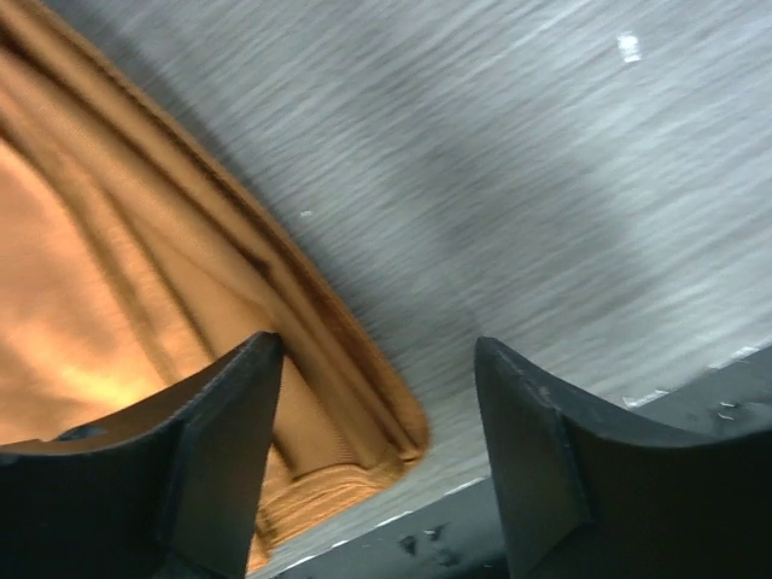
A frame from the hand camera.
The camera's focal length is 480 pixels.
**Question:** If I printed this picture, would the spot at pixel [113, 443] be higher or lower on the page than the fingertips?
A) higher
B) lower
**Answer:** B)

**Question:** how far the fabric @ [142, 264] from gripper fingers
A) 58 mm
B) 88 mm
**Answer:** B)

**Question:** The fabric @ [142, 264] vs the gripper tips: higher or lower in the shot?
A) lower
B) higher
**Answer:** B)

